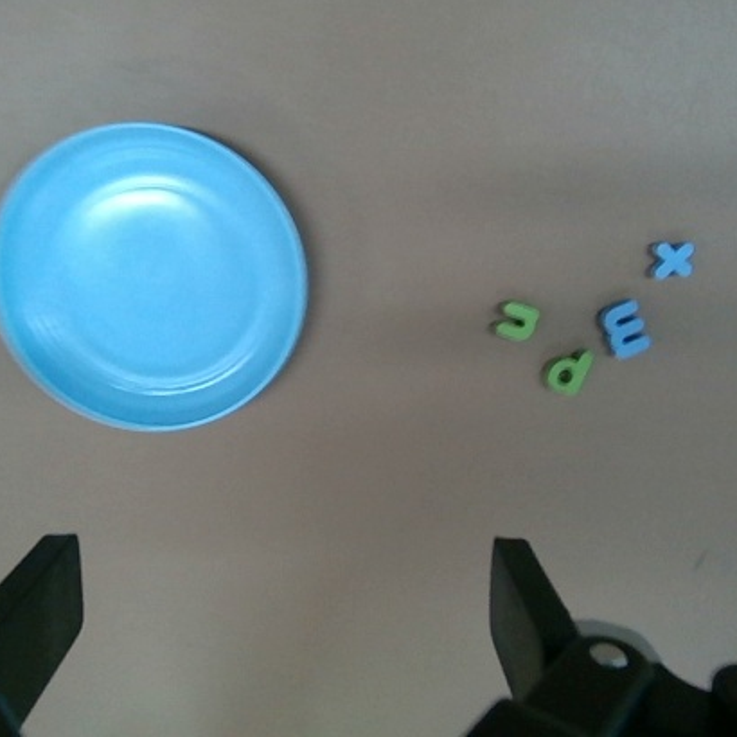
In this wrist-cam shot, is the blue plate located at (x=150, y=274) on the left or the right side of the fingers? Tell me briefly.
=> Looks like left.
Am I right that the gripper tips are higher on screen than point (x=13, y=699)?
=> Yes.
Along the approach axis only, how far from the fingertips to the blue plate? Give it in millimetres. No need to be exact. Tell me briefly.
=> The blue plate is 301 mm ahead.
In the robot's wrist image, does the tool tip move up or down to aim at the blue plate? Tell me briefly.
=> The gripper should go up.
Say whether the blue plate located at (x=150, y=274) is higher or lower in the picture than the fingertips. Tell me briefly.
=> The blue plate located at (x=150, y=274) is higher in the picture.
